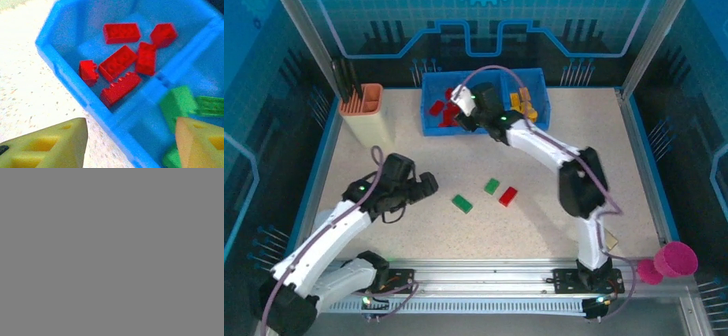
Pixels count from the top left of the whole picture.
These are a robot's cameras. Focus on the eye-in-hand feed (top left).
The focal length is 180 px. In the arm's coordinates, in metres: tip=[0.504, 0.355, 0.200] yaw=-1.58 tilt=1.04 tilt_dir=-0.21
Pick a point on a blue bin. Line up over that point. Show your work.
Blue bin: at (57, 47)
Where the gripper would land: (89, 152)
Offset right in the image ≈ -0.065 m
Offset up in the image ≈ 0.135 m
Image right, in the arm's axes = (cos(yaw), sin(yaw)) = (cos(-1.58), sin(-1.58)) = (-0.009, -1.000)
Image up, in the arm's axes = (-sin(yaw), cos(yaw)) = (1.000, -0.009)
Move = offset right × image right + offset up × image up = -0.065 × (-0.009, -1.000) + 0.135 × (1.000, -0.009) = (0.136, 0.064) m
Goal = tip + move = (0.504, 0.355) + (0.136, 0.064) = (0.640, 0.419) m
Length of the move = √(0.136² + 0.064²) = 0.150 m
Lined up to begin with (within 0.02 m)? 0.150 ≥ 0.02, so no
